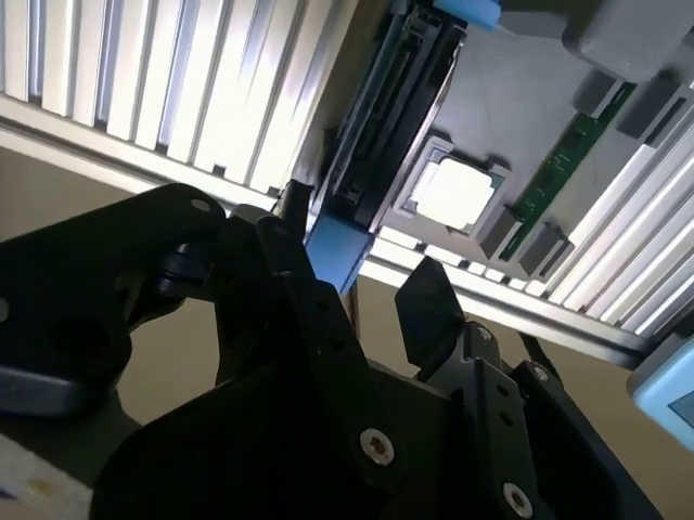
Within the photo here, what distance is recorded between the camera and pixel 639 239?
32.4 cm

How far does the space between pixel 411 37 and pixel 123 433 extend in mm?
115

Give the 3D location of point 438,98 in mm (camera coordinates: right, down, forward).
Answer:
(28, -48, 127)

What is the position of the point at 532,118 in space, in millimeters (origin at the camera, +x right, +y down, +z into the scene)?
(119, -88, 269)

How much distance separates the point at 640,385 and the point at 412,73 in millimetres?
369

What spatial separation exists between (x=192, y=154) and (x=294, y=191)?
0.193m

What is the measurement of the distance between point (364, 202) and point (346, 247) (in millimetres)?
17

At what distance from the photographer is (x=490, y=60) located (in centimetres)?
25.0

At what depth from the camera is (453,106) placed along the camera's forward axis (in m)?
0.265

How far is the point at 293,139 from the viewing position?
292mm

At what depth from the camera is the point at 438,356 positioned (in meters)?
0.123

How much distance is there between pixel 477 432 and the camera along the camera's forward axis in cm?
7.9

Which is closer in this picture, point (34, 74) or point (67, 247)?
point (67, 247)

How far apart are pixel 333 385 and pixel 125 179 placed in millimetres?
298

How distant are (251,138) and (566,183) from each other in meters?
0.209

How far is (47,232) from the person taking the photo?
0.076 m

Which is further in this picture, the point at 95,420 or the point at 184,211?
the point at 184,211

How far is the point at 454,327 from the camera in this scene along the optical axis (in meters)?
0.125

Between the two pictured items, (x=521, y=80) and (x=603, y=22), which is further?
(x=521, y=80)

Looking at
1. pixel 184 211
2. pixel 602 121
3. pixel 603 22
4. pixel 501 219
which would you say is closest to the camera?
pixel 184 211

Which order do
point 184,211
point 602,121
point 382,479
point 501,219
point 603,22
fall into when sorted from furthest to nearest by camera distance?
point 501,219, point 602,121, point 603,22, point 184,211, point 382,479

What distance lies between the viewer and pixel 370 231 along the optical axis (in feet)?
0.482

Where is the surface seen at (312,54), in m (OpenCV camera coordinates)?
(-0.020, -0.124, 0.261)
